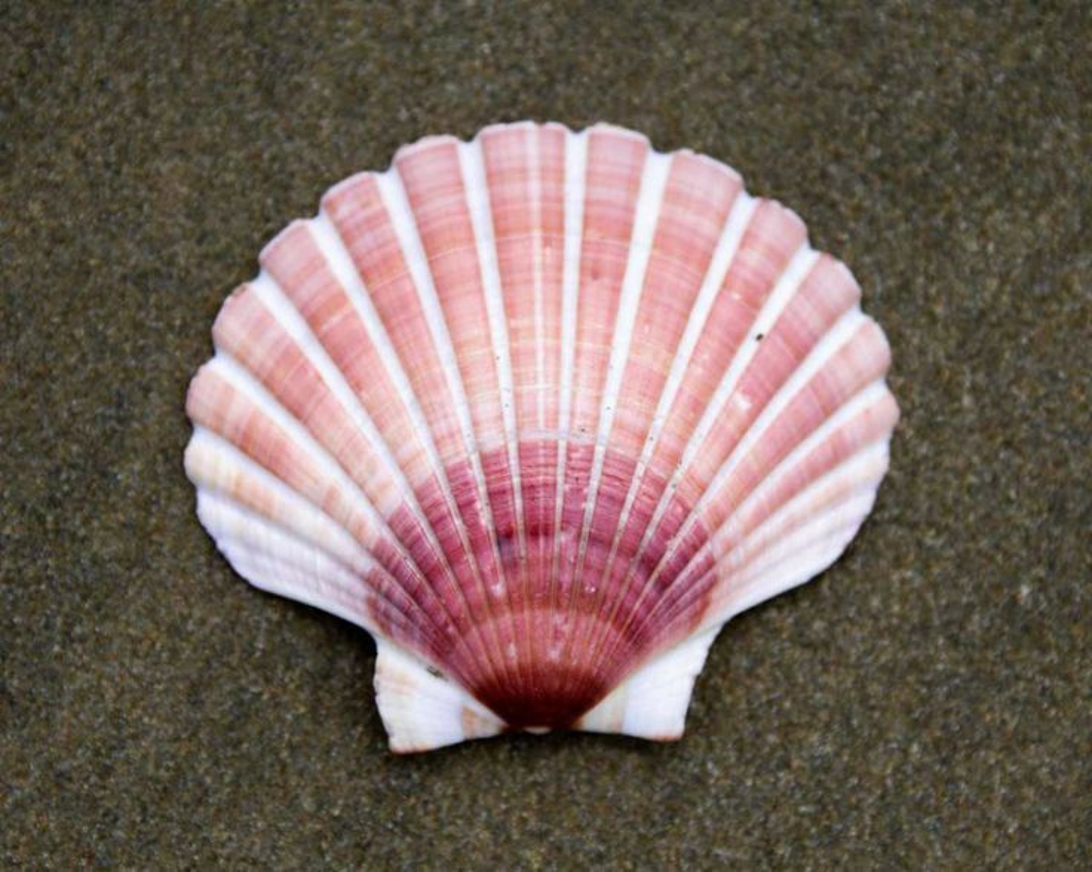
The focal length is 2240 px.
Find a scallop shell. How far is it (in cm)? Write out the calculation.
Location: (542, 426)
Edge pixels: (186, 467), (880, 378)
Size in the image = sqrt((880 - 186)^2 + (467 - 378)^2) = 700 px
Actual size: about 10.8 cm
Distance from the camera = focal length * actual size / size in the image = 2240 * 10.8 / 700 = 34.6 cm
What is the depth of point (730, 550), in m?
0.35
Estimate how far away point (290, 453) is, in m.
0.35
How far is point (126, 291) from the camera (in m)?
0.36
